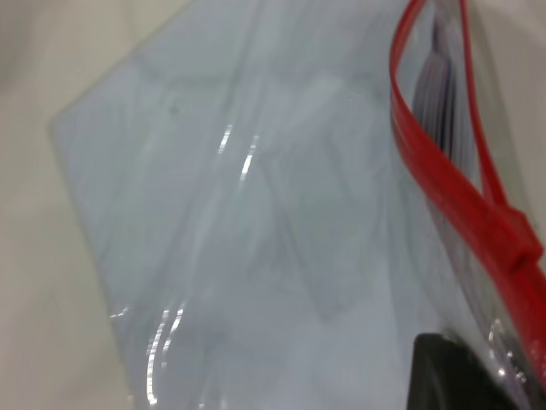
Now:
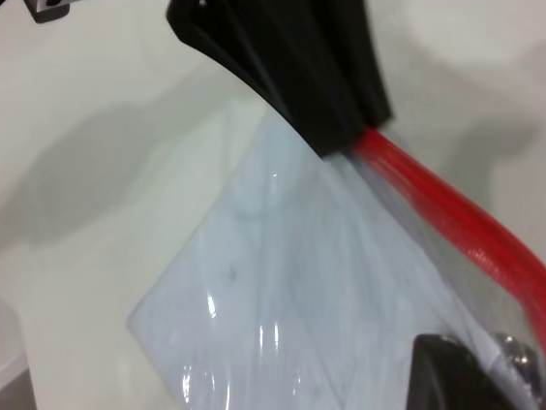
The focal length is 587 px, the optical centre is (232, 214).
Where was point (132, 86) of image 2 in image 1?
out of view
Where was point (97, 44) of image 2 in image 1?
out of view
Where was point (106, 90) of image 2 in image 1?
out of view
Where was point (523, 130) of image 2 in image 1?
out of view
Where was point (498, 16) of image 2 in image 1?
out of view
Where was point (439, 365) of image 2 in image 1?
on the gripper
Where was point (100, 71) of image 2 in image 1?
out of view
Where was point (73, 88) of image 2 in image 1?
out of view
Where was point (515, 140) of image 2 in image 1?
out of view
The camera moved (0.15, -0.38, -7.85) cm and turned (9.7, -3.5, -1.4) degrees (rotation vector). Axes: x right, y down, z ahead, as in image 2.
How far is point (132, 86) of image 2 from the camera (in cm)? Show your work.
Same point in image 1: out of view, so can't triangulate
Estimated depth ~ 51.8 cm
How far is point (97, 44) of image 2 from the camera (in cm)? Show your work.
Same point in image 1: out of view, so can't triangulate
Estimated depth ~ 57.5 cm
